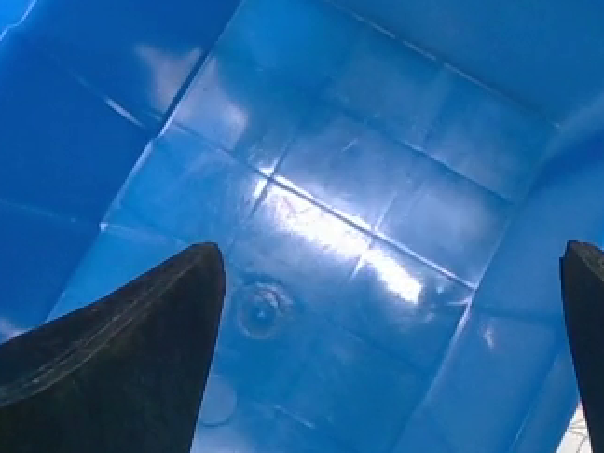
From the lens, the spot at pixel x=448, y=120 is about 263 millimeters away.
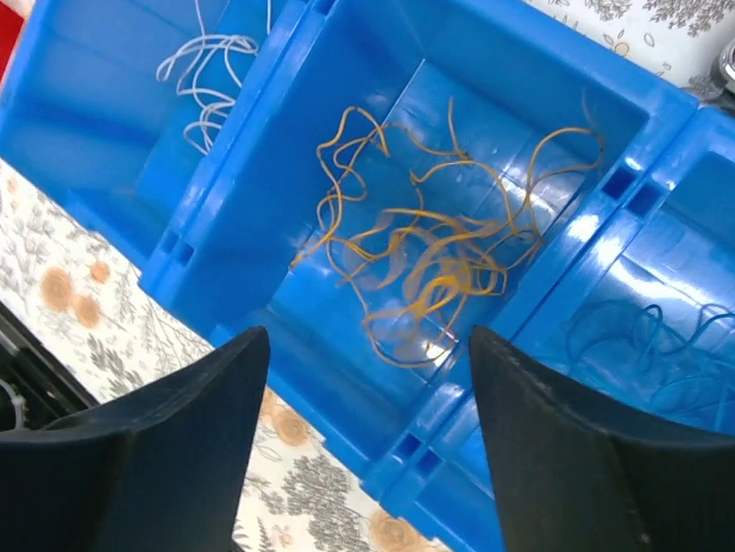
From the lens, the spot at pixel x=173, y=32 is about 318 millimeters away.
